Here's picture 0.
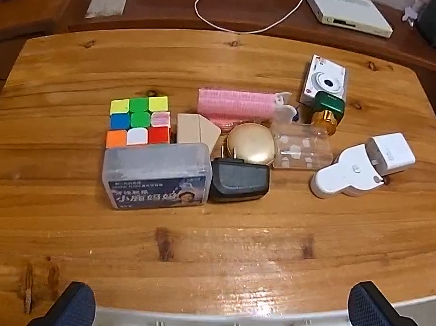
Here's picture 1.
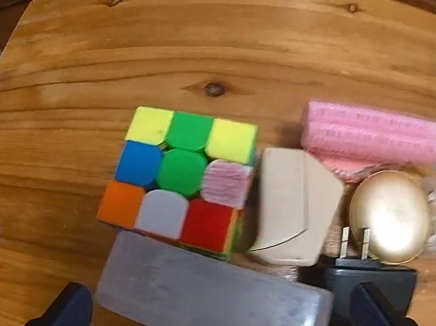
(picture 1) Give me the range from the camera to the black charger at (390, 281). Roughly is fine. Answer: Approximately 13 cm.
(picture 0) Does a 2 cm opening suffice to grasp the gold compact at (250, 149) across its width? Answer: No
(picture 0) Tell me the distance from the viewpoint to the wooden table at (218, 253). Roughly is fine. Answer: That's 28 cm.
